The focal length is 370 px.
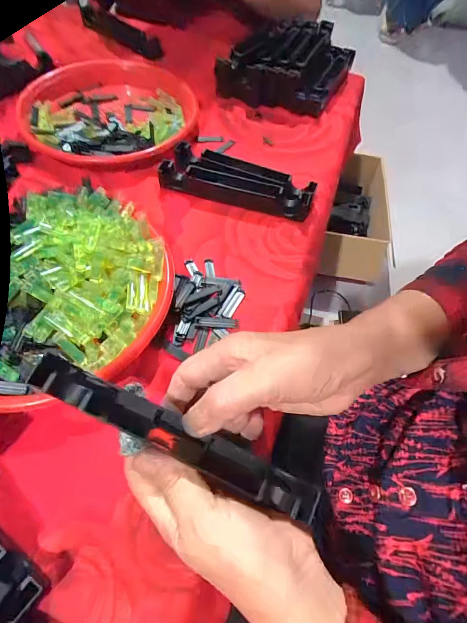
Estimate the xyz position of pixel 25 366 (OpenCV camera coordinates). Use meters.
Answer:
(-0.184, 0.049, 0.327)

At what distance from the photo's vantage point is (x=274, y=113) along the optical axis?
59.5 centimetres

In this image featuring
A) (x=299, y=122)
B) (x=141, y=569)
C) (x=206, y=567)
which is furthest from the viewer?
(x=299, y=122)

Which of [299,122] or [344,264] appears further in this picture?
[344,264]

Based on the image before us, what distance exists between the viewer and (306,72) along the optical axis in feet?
1.904

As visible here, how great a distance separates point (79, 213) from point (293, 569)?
37.7 centimetres

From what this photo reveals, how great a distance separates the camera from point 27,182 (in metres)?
0.478

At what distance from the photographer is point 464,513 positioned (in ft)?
0.768

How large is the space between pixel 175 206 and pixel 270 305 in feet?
0.614

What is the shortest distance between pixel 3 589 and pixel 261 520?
178 mm

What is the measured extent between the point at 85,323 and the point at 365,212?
1.007m

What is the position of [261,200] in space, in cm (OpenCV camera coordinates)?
(3.6, -14.0, 46.7)

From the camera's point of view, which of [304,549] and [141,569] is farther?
[141,569]

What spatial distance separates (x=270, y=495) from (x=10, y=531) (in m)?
0.206

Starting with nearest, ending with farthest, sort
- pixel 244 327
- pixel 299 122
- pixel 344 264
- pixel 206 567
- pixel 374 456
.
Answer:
pixel 206 567
pixel 374 456
pixel 244 327
pixel 299 122
pixel 344 264

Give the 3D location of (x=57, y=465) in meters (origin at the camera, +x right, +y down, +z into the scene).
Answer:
(-0.149, 0.130, 0.311)

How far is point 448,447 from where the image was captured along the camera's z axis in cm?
26.3

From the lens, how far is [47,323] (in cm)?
34.3

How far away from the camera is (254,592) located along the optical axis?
20.0 centimetres

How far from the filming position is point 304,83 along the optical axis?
1.982 ft

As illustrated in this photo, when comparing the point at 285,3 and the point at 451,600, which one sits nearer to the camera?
the point at 451,600

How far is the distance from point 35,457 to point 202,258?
0.257 meters

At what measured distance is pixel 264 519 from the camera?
22.4cm
